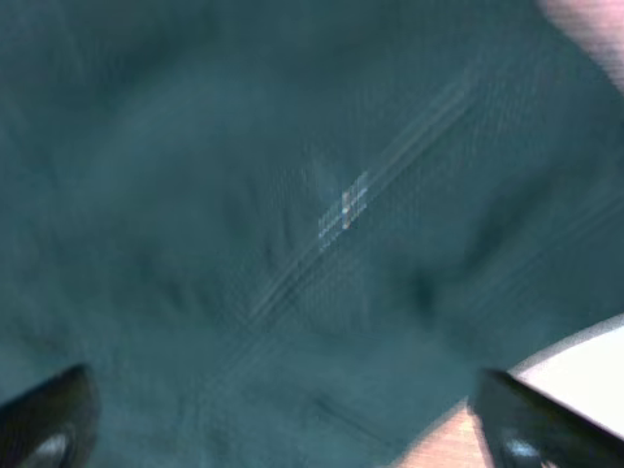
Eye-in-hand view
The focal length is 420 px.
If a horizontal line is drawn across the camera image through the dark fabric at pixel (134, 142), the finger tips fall below it.
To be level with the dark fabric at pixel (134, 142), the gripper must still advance 0.105 m.
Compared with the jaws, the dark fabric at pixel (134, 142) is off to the left.
